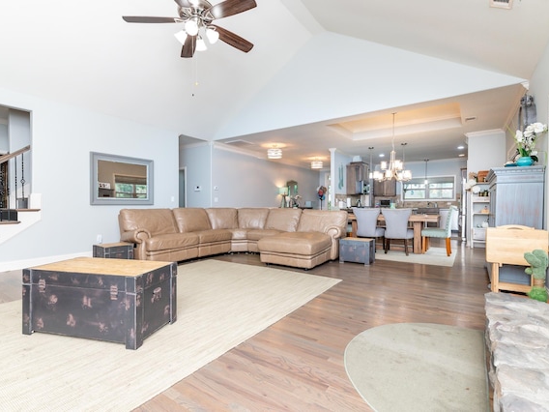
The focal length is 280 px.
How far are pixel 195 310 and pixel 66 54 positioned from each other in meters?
4.27

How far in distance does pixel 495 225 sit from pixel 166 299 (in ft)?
11.9

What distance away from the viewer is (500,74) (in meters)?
4.09

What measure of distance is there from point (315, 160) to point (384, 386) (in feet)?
32.0

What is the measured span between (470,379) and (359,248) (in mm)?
3259

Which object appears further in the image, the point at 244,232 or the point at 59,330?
the point at 244,232

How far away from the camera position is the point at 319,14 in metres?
4.69

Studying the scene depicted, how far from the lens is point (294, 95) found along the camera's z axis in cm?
625

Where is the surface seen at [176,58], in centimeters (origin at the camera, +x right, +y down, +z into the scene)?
(-174, -261, 503)

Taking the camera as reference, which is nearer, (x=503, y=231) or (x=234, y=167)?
(x=503, y=231)

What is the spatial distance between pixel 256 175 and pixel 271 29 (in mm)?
5046

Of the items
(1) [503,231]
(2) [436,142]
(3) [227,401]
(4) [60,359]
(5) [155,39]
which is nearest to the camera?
(3) [227,401]

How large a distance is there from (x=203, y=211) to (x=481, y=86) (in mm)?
5486

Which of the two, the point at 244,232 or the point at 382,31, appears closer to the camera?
the point at 382,31

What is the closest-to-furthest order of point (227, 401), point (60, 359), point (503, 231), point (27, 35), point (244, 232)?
point (227, 401) < point (60, 359) < point (503, 231) < point (27, 35) < point (244, 232)

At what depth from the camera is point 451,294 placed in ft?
10.6

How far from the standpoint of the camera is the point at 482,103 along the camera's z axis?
4823 millimetres

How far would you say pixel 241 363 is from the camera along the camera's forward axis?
182cm

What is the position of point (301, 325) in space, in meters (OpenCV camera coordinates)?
(0.22, 1.00, 2.39)

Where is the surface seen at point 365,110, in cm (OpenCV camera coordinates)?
(171, -179, 532)

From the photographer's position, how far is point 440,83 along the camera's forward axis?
4558 mm

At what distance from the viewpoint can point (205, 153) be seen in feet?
26.3

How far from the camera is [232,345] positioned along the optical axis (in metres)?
2.05
